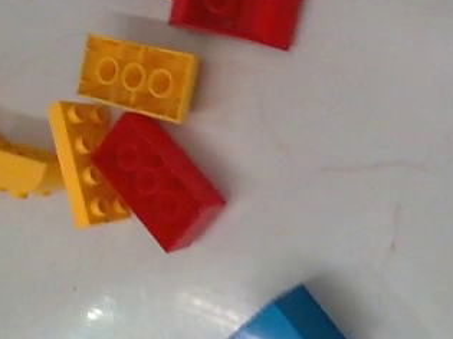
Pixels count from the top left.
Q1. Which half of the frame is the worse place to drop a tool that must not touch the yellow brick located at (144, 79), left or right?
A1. left

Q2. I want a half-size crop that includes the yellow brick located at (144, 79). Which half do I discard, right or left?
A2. right

